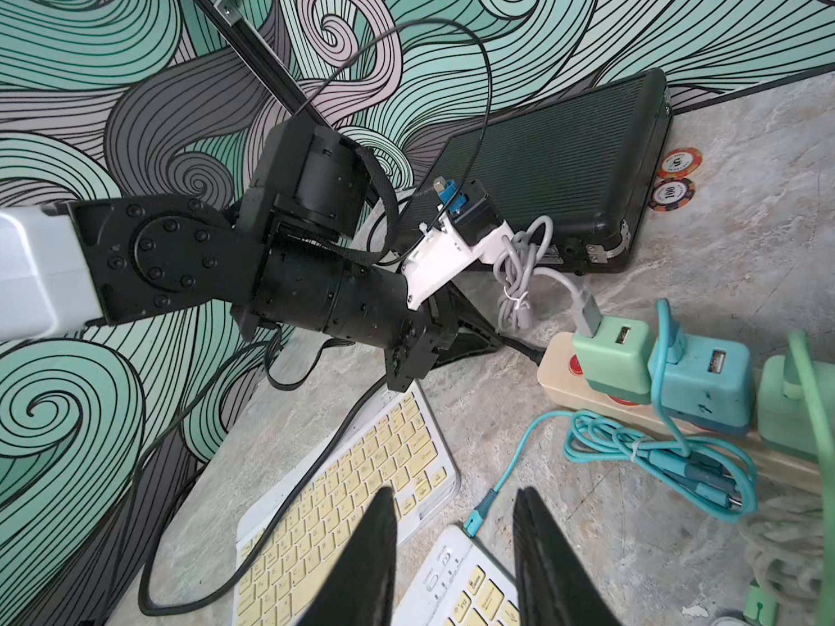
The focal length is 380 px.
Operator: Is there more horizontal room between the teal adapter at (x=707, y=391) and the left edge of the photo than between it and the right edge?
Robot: yes
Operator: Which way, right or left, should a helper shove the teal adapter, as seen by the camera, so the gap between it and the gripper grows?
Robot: right
